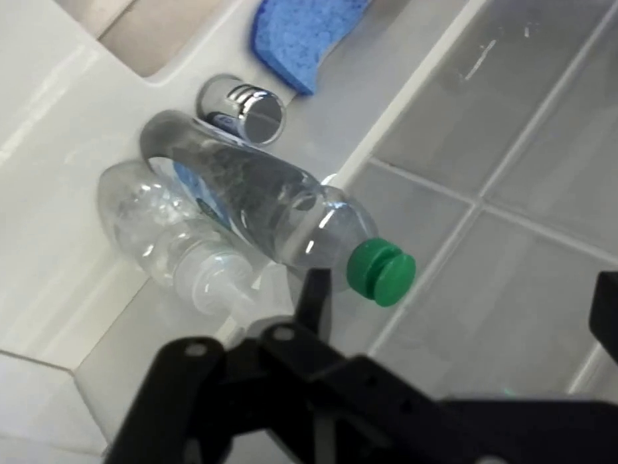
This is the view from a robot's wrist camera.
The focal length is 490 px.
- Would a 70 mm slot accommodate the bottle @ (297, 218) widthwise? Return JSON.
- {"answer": true}
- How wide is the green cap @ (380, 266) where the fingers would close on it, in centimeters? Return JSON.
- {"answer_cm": 3.4}
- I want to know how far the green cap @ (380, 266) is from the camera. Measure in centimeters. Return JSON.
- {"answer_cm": 23.0}
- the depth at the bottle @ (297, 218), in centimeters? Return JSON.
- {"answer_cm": 24.4}
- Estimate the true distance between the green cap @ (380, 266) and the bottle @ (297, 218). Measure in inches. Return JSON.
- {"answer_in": 2.0}
